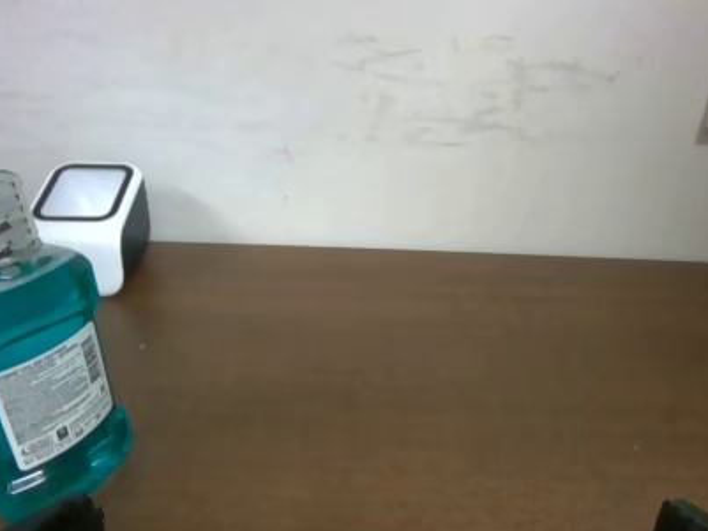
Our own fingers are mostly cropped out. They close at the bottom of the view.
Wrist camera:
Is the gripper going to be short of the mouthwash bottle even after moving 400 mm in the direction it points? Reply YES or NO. NO
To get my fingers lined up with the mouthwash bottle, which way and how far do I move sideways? Left: 161 mm
